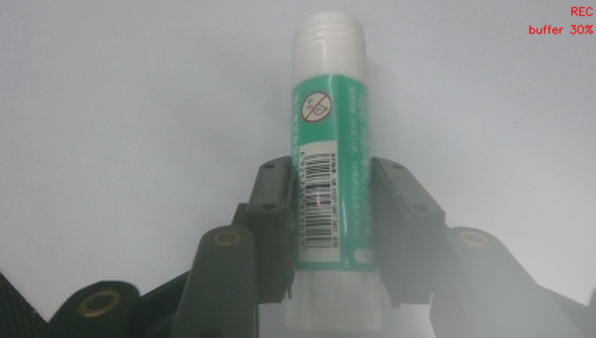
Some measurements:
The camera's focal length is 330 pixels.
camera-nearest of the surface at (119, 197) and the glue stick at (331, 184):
The glue stick at (331, 184)
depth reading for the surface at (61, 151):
0.118 metres
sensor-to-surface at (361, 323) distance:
0.071 metres
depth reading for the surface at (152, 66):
0.131 metres
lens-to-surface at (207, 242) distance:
0.064 metres
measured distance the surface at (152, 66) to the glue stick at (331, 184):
0.095 metres
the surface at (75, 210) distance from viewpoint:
0.111 metres
